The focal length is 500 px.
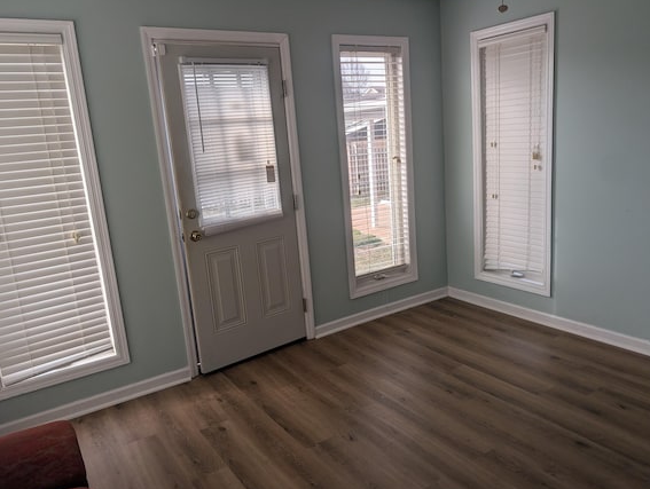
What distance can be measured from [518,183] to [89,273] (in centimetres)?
303

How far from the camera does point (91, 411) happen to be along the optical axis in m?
2.99

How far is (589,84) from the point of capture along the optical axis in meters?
3.15

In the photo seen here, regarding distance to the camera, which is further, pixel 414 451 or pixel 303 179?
pixel 303 179

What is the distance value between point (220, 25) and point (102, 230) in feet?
4.82

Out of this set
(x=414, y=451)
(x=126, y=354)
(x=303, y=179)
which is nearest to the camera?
(x=414, y=451)

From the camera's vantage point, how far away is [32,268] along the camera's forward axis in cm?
275

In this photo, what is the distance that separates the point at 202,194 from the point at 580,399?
8.34 ft

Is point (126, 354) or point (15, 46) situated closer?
point (15, 46)

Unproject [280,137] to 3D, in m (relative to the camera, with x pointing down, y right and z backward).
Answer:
(-0.74, -0.31, -3.46)

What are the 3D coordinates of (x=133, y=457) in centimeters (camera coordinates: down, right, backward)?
(109, -98, -255)

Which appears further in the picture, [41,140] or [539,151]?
[539,151]

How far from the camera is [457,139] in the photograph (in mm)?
4179

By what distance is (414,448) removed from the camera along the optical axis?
2430mm

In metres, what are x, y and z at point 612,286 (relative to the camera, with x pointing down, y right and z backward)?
(0.28, 1.90, -3.26)

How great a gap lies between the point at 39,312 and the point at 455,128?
131 inches

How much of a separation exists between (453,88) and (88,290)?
3.15 meters

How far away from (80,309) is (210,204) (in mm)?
989

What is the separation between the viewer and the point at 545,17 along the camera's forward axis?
3.30 meters

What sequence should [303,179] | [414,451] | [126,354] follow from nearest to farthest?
[414,451] → [126,354] → [303,179]

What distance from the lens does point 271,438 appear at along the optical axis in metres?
2.61

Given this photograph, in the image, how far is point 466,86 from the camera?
4.00 meters

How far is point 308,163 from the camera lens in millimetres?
3634
